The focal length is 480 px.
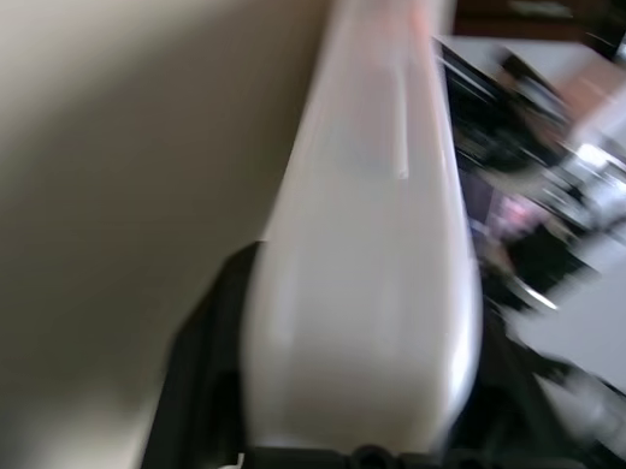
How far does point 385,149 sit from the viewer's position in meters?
0.096

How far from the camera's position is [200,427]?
0.237 feet

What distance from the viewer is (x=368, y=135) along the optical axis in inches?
3.83

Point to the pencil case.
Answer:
(372,249)

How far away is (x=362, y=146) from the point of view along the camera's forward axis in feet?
0.314

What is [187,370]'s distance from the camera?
0.080 meters

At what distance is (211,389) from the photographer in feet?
0.255

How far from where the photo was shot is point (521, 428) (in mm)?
78
